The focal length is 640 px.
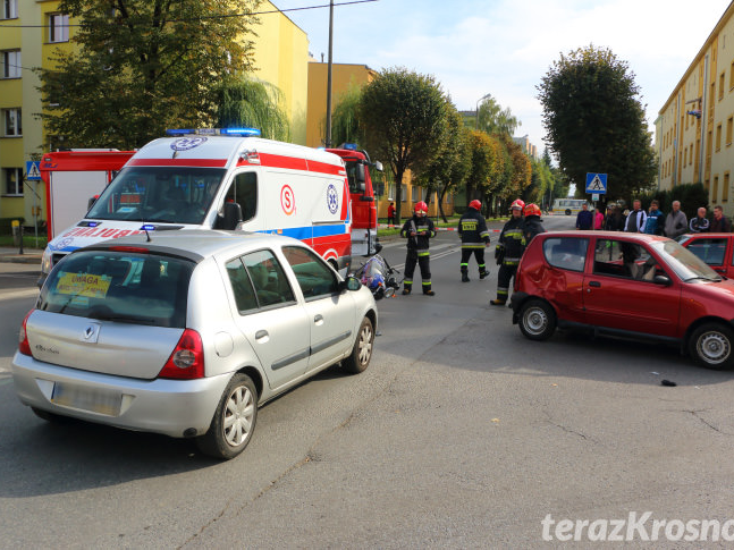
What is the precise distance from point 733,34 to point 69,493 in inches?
1403

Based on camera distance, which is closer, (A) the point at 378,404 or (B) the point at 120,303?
(B) the point at 120,303

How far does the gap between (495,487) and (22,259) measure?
18.5m

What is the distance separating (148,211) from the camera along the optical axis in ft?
26.7

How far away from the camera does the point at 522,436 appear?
490 cm

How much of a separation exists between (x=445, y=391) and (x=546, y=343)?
9.52 ft

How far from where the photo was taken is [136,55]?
21.2 m

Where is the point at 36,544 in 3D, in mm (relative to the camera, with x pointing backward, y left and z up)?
(-3205, 1657, -1355)

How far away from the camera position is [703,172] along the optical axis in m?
36.1

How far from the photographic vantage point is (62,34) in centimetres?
3051

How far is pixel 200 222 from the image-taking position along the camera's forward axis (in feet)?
25.7

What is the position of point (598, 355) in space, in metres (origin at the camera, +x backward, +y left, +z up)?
(-7.81, -2.85, -0.99)

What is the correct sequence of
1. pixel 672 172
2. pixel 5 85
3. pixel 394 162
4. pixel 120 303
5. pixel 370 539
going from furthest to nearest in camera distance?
pixel 672 172, pixel 394 162, pixel 5 85, pixel 120 303, pixel 370 539

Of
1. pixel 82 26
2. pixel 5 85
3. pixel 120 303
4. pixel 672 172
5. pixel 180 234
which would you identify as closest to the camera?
pixel 120 303

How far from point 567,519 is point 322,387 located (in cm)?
305

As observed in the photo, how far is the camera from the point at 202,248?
178 inches

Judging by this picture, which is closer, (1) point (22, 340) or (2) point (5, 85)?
(1) point (22, 340)

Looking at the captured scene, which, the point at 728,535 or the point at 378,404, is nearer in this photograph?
the point at 728,535

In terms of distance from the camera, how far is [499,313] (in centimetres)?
1073

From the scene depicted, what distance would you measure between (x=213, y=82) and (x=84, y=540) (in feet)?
71.4

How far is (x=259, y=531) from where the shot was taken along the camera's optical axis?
3390 mm

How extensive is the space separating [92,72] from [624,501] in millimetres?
21134

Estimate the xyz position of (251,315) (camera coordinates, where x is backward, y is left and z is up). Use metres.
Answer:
(-4.58, 0.83, -0.29)
